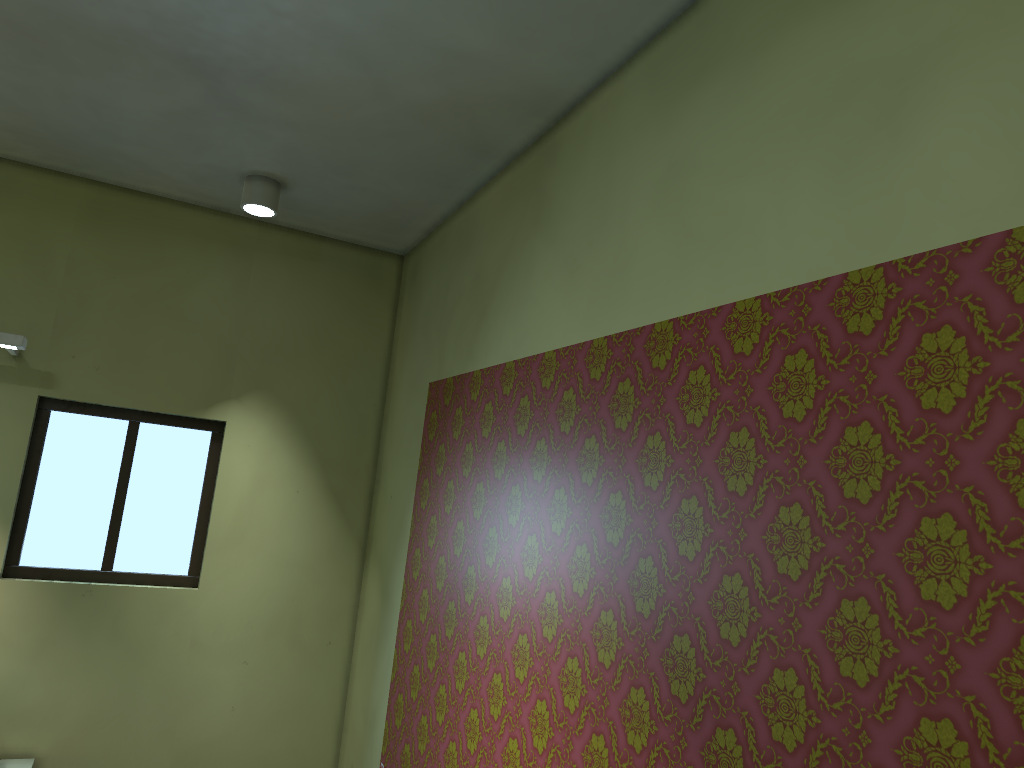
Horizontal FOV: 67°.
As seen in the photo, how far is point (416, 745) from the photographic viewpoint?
218.9cm

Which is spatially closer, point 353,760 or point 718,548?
point 718,548

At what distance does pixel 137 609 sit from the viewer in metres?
2.625

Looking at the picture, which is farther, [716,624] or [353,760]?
[353,760]

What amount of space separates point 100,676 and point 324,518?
2.886 ft

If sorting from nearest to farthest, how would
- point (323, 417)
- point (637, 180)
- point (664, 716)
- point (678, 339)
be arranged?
1. point (664, 716)
2. point (678, 339)
3. point (637, 180)
4. point (323, 417)

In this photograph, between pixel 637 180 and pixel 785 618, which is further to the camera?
pixel 637 180

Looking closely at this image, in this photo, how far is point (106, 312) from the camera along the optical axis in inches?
106.02

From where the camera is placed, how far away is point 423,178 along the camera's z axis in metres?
2.447

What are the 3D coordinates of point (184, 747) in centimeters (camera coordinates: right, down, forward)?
(-111.9, 124.2, 263.7)

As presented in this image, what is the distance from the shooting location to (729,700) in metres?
1.128

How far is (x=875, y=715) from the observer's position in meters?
0.912

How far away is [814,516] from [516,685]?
0.925 metres

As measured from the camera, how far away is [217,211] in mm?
2896

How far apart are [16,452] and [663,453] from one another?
7.289ft

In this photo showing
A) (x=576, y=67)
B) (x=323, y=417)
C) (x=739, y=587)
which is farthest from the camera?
(x=323, y=417)

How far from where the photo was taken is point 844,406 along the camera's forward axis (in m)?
1.028

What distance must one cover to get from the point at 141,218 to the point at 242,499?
1077mm

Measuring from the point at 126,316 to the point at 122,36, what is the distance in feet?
3.755

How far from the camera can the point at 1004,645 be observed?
2.603 feet

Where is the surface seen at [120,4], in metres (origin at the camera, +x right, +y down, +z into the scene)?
(-0.871, -0.844, 1.716)

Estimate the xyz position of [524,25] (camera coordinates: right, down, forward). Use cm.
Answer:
(2.7, -76.6, 164.9)

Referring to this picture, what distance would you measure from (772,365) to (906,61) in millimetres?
445
